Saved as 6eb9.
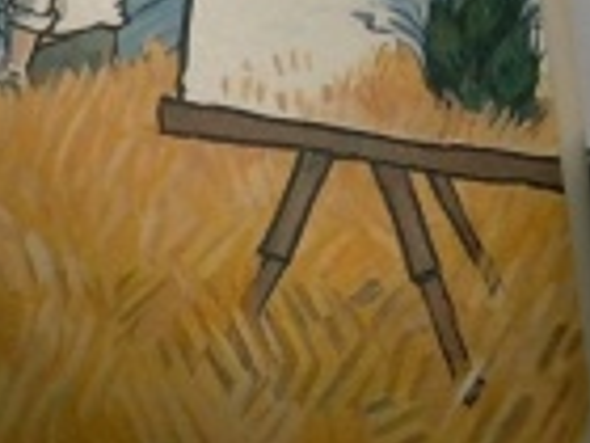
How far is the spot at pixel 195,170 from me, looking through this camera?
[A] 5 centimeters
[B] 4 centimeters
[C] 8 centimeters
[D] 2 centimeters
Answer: C
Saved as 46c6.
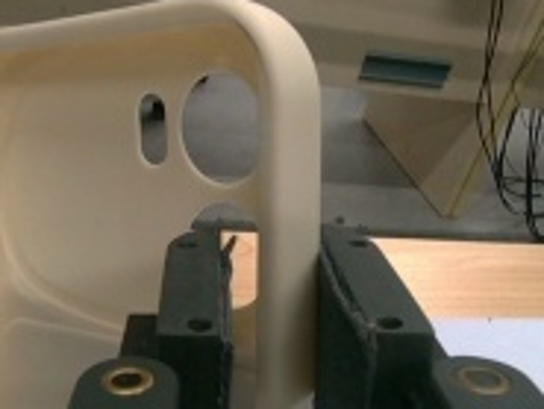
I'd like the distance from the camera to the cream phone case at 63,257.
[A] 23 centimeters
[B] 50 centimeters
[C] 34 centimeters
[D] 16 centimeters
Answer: D
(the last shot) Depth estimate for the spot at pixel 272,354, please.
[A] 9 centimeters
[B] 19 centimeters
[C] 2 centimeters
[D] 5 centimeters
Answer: A
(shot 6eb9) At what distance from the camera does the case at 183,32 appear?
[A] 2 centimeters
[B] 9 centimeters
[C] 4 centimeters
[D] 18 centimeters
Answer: B
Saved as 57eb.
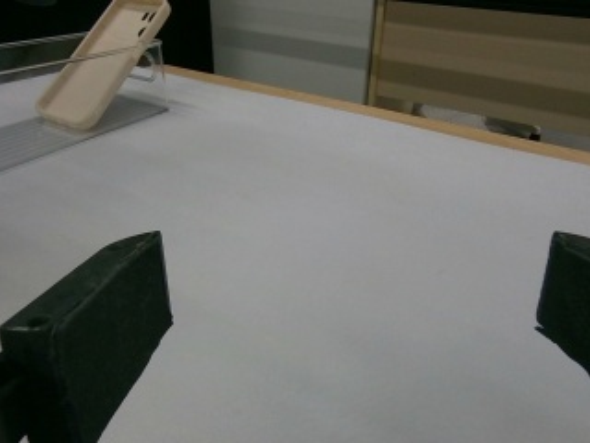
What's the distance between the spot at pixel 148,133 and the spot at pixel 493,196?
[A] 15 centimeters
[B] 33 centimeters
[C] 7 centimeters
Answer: B
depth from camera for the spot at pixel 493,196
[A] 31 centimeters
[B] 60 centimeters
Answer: A
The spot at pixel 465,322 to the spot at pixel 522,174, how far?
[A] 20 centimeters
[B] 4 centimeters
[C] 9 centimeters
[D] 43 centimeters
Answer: A
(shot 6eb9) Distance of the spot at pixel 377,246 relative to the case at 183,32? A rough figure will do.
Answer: 3 centimeters
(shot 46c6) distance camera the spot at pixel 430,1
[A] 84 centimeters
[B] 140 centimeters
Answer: B
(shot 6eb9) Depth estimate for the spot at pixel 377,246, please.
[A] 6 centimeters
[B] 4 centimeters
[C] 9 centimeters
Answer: C
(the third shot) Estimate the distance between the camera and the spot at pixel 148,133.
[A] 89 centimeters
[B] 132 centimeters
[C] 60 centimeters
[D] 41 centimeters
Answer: D
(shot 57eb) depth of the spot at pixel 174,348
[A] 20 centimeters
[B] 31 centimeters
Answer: A
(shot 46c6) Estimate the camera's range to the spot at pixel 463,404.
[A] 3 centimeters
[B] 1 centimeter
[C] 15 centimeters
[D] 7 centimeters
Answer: D
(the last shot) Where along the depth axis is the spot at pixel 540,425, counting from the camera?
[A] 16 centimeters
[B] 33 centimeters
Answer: A
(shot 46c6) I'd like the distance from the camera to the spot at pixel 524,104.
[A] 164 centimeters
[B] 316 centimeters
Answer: A
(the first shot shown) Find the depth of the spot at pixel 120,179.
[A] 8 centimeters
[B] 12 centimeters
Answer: A
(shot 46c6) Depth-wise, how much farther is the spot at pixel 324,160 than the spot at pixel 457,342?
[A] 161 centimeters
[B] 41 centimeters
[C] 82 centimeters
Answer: A
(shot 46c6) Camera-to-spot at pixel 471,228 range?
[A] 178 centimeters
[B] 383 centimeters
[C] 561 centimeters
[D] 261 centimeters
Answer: A
